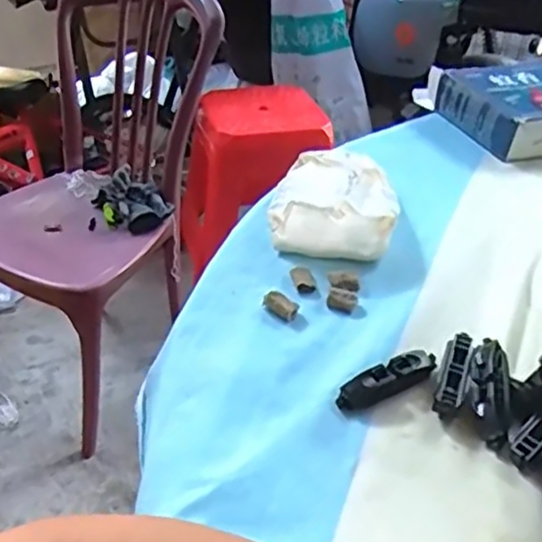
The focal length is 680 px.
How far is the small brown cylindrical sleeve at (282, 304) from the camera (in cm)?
52.7
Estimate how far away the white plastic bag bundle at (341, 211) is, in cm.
62.3
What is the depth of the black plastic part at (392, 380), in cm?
46.0
